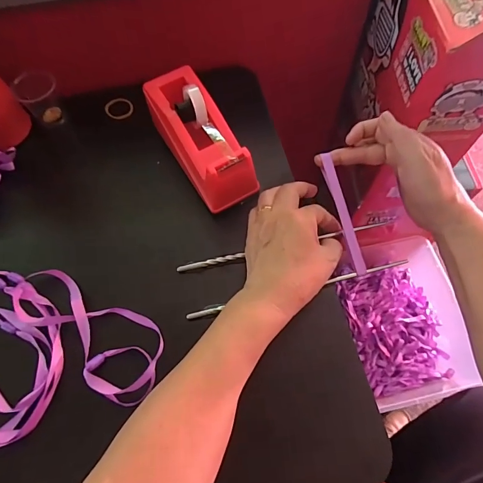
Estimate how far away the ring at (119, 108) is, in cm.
46.1
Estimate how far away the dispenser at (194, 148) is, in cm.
38.0
